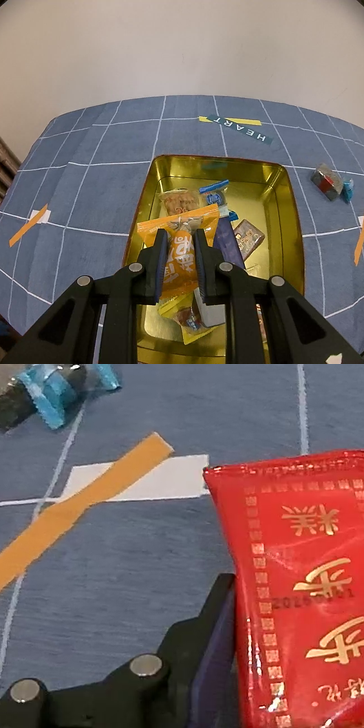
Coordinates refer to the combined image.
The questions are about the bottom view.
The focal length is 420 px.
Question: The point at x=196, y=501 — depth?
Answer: 17.5 cm

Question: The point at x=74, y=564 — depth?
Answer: 17.9 cm

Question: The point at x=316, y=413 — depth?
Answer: 17.9 cm

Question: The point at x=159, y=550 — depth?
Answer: 16.9 cm

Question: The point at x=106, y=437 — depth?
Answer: 21.5 cm

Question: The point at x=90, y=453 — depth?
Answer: 21.2 cm

